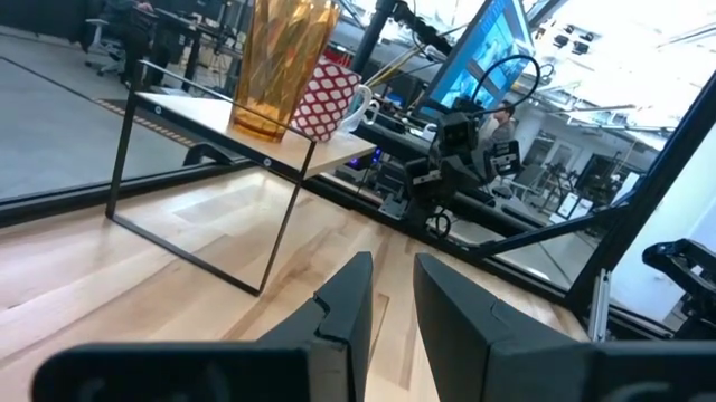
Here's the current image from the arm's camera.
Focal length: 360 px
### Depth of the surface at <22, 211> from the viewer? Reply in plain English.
From the lens, the surface at <22, 211> is about 0.368 metres away.

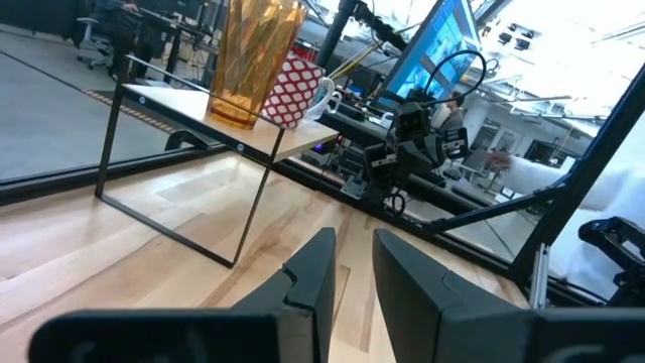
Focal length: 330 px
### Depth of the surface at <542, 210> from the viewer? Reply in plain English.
From the lens, the surface at <542, 210> is about 0.768 metres away.

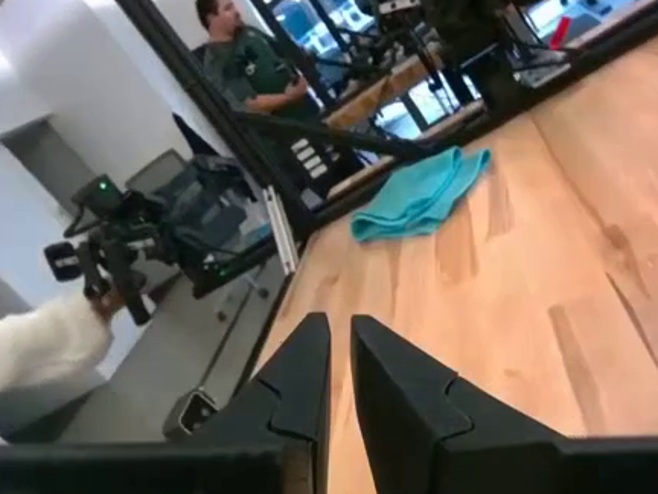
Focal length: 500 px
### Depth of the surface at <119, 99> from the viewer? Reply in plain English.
From the lens, the surface at <119, 99> is about 4.256 metres away.

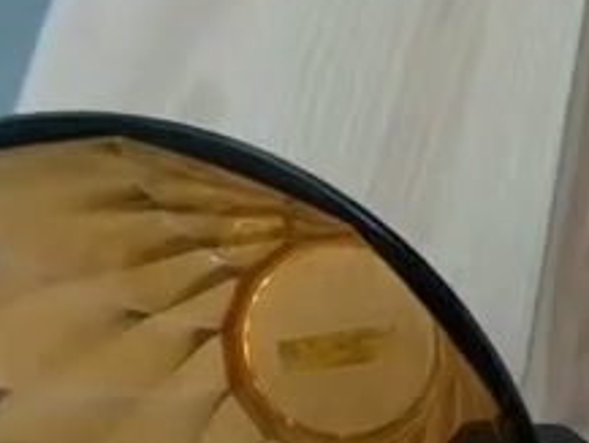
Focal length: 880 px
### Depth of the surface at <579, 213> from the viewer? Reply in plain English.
From the lens, the surface at <579, 213> is about 0.409 metres away.

